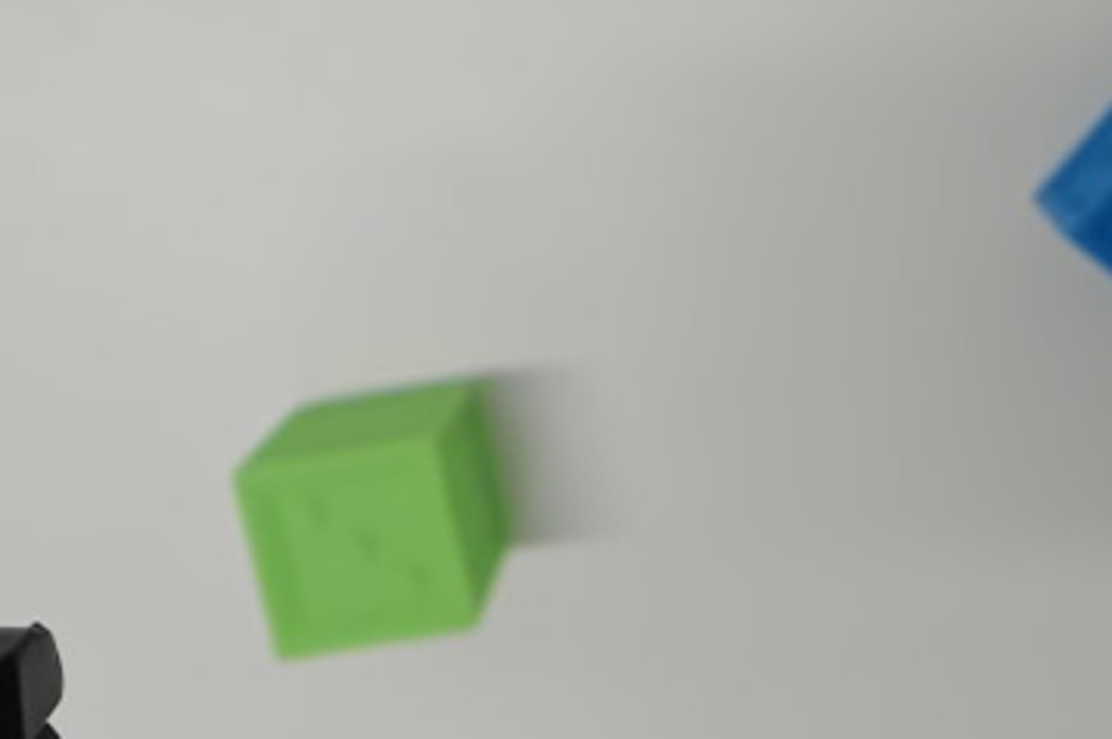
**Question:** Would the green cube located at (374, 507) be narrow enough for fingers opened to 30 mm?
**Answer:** nope

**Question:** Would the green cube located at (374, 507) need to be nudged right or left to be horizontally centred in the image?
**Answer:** right

